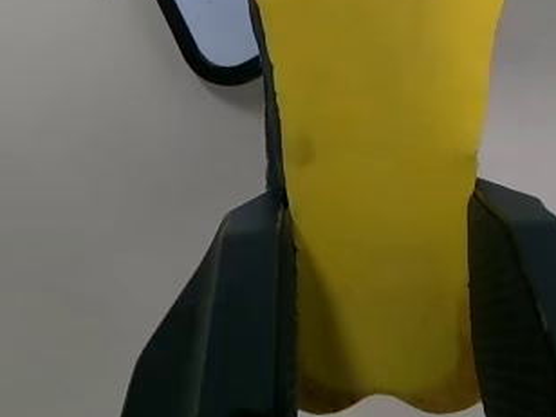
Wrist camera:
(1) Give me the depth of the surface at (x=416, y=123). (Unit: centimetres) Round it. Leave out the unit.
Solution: 9
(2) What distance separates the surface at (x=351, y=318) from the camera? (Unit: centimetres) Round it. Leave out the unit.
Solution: 9
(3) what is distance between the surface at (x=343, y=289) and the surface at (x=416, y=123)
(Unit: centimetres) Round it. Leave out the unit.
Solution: 2
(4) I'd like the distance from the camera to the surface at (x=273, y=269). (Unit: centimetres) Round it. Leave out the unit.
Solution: 8
